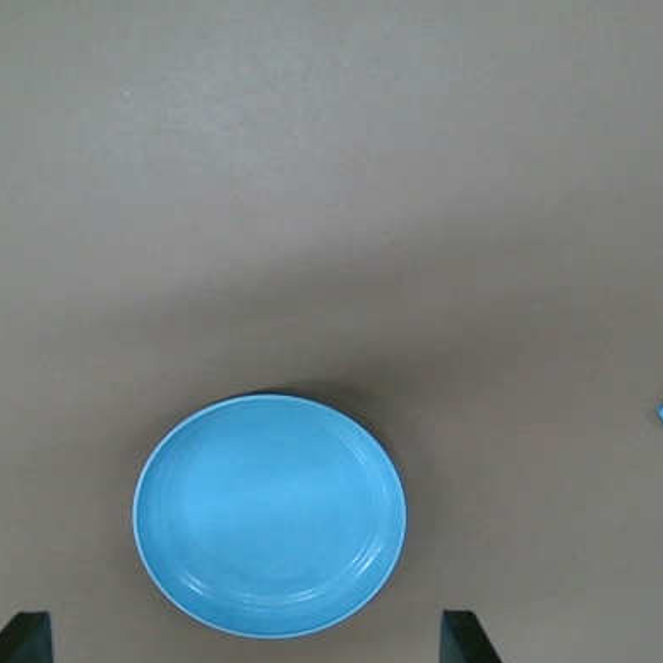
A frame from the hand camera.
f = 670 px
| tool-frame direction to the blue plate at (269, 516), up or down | Down. |
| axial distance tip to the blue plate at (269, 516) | 33.0 cm. |
